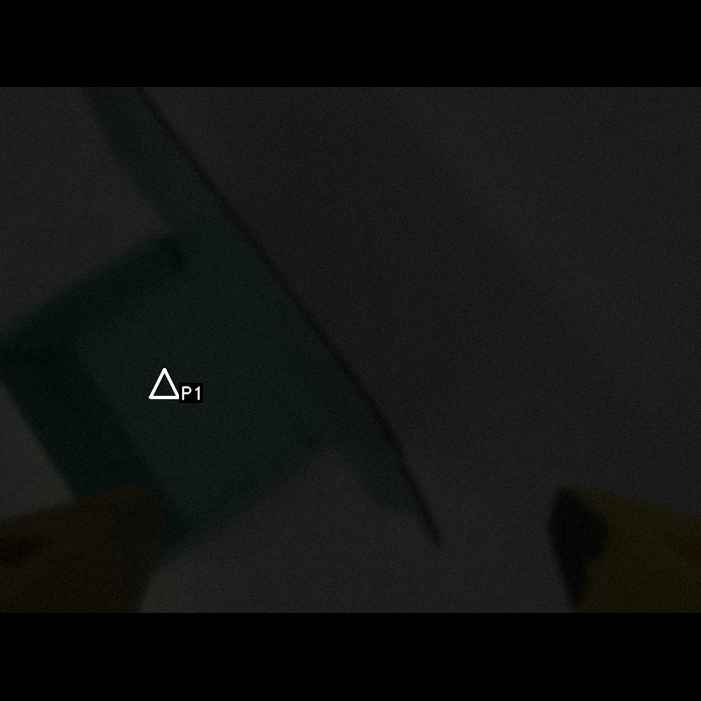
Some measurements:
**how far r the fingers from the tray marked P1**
20.3 cm

